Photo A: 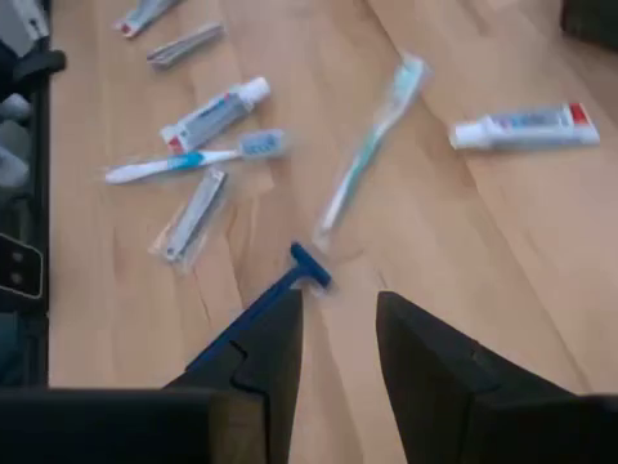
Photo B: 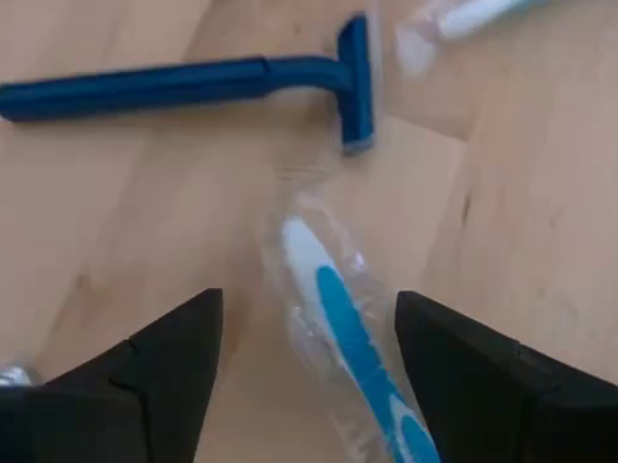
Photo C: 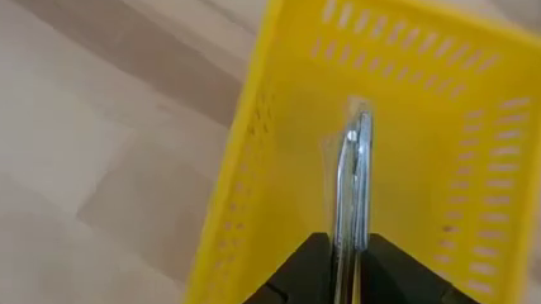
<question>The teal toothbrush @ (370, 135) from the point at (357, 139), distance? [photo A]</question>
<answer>1.1 centimeters</answer>
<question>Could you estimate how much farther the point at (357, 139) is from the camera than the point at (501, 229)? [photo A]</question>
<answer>5.3 centimeters</answer>
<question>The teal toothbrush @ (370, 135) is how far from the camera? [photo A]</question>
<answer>33.2 centimeters</answer>
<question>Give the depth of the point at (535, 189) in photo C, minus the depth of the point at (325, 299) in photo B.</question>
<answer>2.6 centimeters</answer>
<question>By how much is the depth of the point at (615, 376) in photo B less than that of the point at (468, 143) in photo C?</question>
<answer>6.8 centimeters</answer>
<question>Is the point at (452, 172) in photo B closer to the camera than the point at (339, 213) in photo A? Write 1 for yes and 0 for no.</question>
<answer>1</answer>
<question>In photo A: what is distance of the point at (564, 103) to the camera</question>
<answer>31.8 centimeters</answer>
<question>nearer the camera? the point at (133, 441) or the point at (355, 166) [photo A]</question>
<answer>the point at (133, 441)</answer>
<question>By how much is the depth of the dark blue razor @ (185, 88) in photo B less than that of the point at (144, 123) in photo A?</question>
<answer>27.1 centimeters</answer>
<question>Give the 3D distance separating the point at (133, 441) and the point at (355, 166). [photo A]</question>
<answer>29.2 centimeters</answer>
